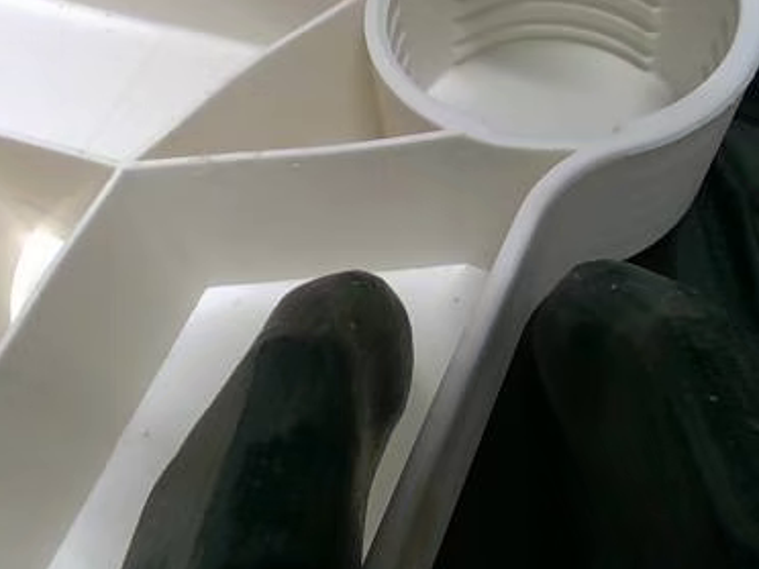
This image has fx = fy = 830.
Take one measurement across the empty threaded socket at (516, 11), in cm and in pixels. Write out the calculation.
True span ~ 5.7 cm
Opposite edges: (366, 11), (743, 11)
Span in the image = 743 - 366 = 377 px
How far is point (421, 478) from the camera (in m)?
0.086
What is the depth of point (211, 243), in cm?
12.7
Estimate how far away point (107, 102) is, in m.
0.170
